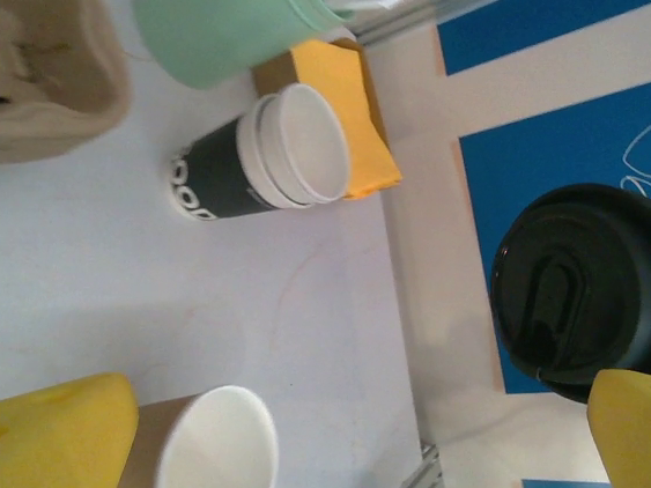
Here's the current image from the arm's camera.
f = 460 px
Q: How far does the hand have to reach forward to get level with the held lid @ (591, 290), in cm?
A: 6.8
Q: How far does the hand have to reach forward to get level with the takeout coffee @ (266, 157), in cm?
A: 22.5
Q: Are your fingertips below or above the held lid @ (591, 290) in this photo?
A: below
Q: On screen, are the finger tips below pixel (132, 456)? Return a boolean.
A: false
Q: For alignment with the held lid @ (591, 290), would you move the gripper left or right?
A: right
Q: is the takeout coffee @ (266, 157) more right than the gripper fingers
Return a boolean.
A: false
